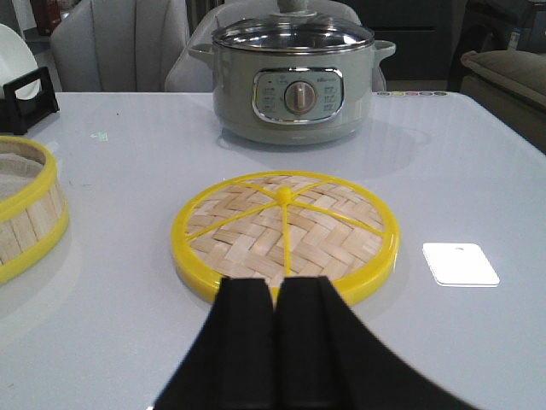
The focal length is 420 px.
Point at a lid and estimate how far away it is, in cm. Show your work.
Location: (271, 226)
Opposite edges: (171, 233), (397, 239)
Apparent size = sqrt((397 - 171)**2 + (239 - 233)**2) = 226 px
Physical size ~ 21.3 cm
Depth = focal length * physical size / apparent size = 420 * 21.3 / 226 = 39.6 cm
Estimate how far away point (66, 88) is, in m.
1.49
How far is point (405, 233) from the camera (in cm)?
43.2
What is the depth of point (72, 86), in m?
1.48
